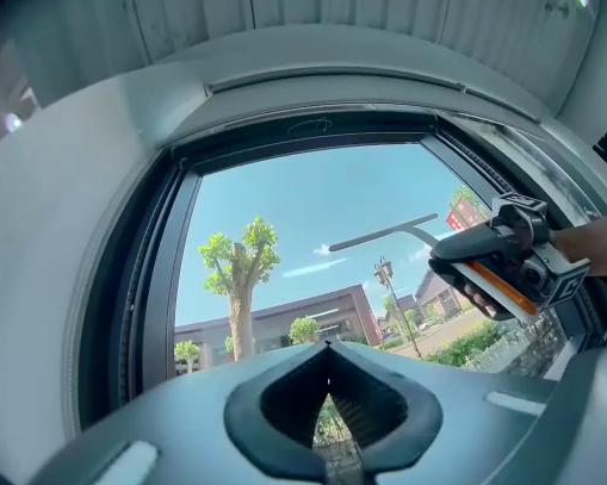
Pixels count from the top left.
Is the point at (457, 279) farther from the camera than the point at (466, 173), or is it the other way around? point at (466, 173)
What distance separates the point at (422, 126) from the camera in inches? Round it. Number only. 18
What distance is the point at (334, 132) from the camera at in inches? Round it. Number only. 17
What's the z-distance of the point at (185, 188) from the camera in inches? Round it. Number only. 16
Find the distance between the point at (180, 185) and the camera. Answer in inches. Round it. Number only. 16
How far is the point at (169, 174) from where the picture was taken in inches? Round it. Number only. 15
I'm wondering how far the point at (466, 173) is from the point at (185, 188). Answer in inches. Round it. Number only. 29
